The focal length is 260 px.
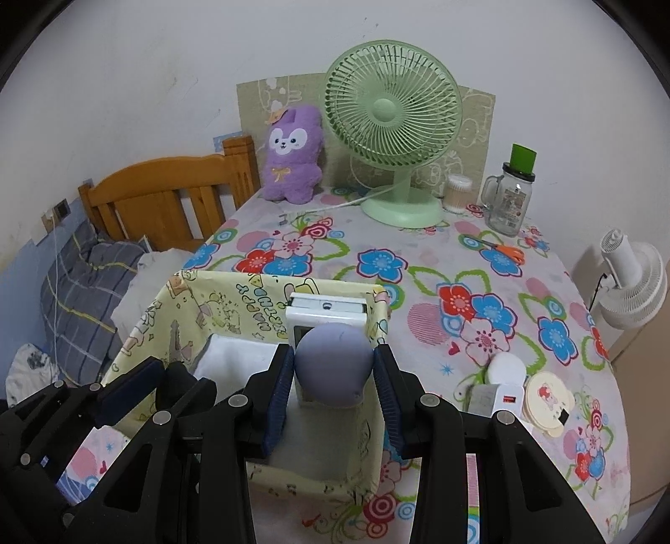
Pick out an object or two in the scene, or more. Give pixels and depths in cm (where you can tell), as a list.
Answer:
- round card [549,398]
- purple plush [293,155]: 47.5 cm
- green desk fan [392,126]: 30.6 cm
- box [168,310]: 20.2 cm
- remote [327,312]: 13.8 cm
- green lid [523,159]: 33.6 cm

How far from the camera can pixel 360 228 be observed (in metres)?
0.448

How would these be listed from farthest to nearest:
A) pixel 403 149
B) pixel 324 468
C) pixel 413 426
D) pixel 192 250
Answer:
pixel 192 250
pixel 403 149
pixel 324 468
pixel 413 426

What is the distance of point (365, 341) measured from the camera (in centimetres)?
12.2

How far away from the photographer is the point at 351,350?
118 mm

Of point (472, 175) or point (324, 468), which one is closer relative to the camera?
point (324, 468)

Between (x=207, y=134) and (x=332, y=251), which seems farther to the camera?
(x=207, y=134)

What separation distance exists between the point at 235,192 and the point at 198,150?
18.8 cm

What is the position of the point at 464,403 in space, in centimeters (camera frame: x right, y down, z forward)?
(13.0, 11.5, 21.3)

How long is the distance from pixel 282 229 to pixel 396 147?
0.243 meters

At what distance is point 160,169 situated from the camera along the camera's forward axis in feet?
1.944

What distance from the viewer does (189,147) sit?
57.7cm

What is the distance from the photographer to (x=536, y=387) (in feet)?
0.657

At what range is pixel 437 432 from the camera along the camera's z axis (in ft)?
0.202

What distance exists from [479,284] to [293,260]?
0.282 metres

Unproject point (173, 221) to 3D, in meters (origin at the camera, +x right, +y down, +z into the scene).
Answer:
(-0.537, -0.219, 0.731)

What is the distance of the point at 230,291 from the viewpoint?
0.219 m

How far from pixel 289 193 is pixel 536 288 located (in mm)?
509
